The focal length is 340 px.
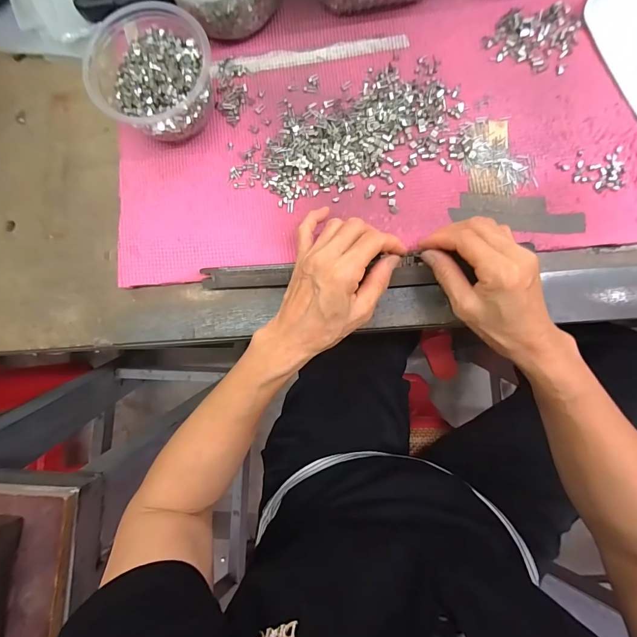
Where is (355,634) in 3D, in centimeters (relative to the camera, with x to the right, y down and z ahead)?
(2.1, 18.3, 19.7)

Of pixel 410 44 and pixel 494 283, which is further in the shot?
pixel 410 44

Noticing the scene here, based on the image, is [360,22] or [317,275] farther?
[360,22]

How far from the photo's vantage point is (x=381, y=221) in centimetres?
33.5

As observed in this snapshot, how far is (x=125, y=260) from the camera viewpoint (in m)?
0.345

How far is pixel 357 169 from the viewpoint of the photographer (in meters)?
0.337

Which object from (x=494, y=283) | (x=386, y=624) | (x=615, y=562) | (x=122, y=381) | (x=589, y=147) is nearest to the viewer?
(x=386, y=624)

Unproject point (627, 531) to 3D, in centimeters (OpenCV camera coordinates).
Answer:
(24.1, 16.6, 26.5)

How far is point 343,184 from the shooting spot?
1.109 ft

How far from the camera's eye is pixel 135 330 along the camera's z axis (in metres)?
0.356

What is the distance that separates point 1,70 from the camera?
0.388 meters

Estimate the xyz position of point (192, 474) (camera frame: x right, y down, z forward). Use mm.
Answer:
(-108, 134, 290)

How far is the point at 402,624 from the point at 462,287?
0.759ft

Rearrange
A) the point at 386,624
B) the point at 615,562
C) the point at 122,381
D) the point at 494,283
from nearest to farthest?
the point at 386,624, the point at 494,283, the point at 615,562, the point at 122,381

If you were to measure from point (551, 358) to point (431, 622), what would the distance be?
20.1cm

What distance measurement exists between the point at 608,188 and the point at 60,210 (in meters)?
0.564

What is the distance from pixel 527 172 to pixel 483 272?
14.9cm

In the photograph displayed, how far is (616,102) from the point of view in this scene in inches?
12.83

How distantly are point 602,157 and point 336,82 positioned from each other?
27.0 cm

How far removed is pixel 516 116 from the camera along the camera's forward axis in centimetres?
33.1

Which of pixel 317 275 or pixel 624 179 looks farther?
pixel 624 179

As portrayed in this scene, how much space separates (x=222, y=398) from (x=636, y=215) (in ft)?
1.373

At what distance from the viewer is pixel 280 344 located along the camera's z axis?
0.283 metres
